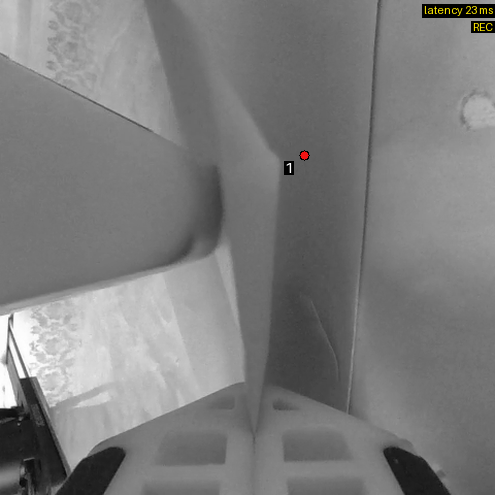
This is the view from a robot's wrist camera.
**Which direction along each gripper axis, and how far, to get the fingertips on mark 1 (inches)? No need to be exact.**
0 to the right, 2 up, 1 forward

